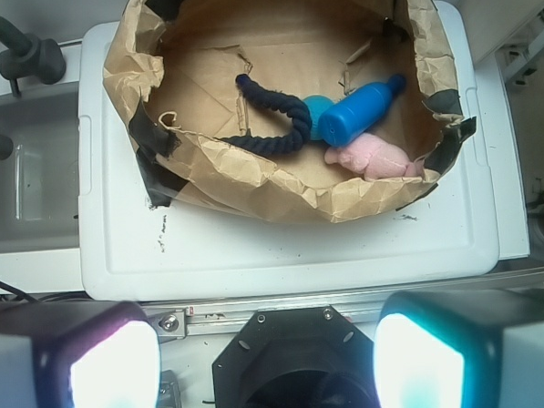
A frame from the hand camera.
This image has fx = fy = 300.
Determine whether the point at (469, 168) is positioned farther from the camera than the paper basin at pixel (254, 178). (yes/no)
Yes

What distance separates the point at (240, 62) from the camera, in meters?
0.30

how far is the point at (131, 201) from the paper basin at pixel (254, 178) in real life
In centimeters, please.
15

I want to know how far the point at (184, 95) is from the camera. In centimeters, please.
30

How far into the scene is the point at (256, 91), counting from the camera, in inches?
11

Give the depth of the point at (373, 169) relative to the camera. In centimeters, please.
25

